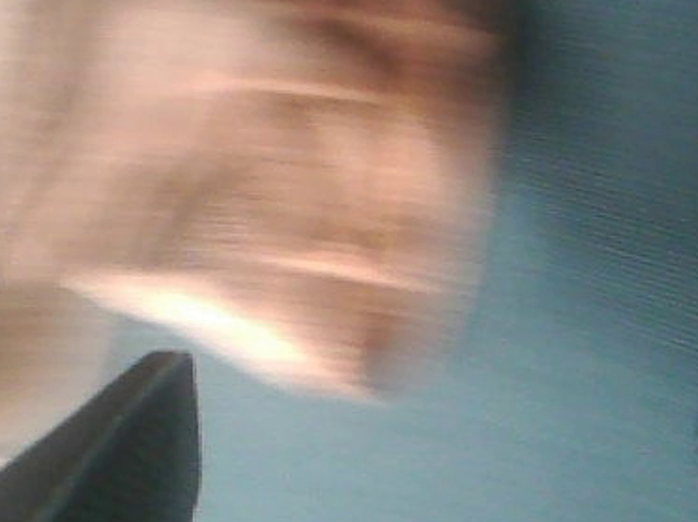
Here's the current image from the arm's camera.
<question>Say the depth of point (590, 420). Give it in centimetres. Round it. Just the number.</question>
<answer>17</answer>
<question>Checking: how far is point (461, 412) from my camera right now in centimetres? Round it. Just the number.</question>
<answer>18</answer>
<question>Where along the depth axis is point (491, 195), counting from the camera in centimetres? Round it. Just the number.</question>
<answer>16</answer>
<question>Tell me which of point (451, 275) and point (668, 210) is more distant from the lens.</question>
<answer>point (451, 275)</answer>
